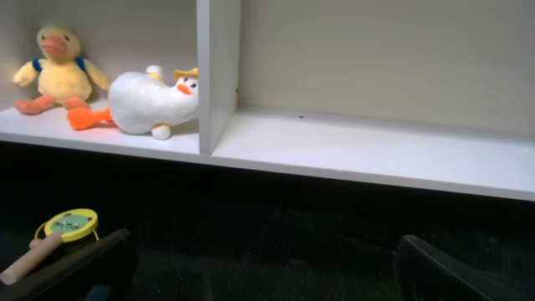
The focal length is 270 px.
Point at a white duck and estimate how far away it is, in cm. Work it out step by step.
Location: (151, 105)
Opposite edges: (131, 133), (135, 73)
Size in the image = √((135 - 131)² + (133 - 73)²) = 60 px
Real size ≈ 7.1 cm
Distance from the camera = focal length · real size / size in the image = 270 · 7.1 / 60 = 31.9 cm
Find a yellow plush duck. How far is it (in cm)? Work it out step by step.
Location: (62, 68)
Opposite edges: (52, 27), (63, 106)
Size in the image = √((63 - 52)² + (106 - 27)²) = 80 px
Real size ≈ 11.4 cm
Distance from the camera = focal length · real size / size in the image = 270 · 11.4 / 80 = 38.5 cm
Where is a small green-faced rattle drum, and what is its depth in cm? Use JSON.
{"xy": [73, 224], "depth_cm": 29.7}
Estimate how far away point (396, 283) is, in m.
0.275
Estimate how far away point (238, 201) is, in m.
0.366
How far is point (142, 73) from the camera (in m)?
0.331
